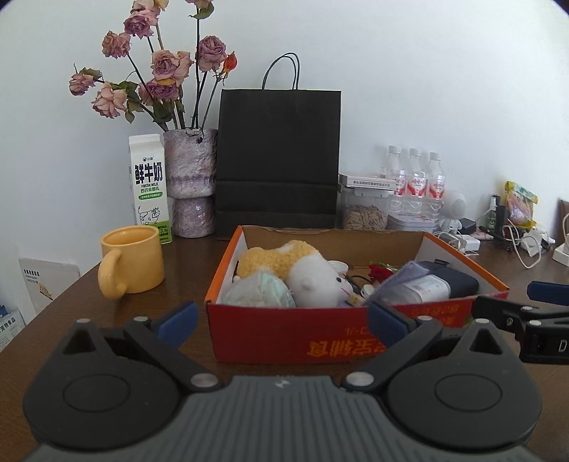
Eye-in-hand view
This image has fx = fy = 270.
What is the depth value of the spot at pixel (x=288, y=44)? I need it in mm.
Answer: The spot at pixel (x=288, y=44) sits 540 mm from the camera.
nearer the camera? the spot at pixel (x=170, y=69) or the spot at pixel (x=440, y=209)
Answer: Looking at the spot at pixel (x=170, y=69) and the spot at pixel (x=440, y=209), what sits nearer the lens is the spot at pixel (x=170, y=69).
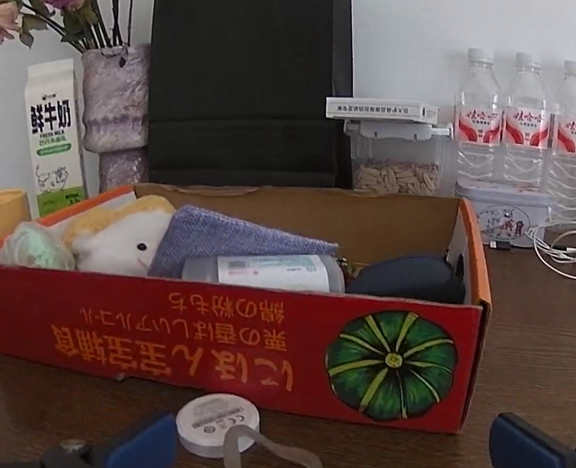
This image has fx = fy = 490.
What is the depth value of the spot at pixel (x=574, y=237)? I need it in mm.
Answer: The spot at pixel (x=574, y=237) sits 509 mm from the camera.
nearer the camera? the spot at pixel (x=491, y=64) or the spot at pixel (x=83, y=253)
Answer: Looking at the spot at pixel (x=491, y=64) and the spot at pixel (x=83, y=253), what sits nearer the lens is the spot at pixel (x=83, y=253).
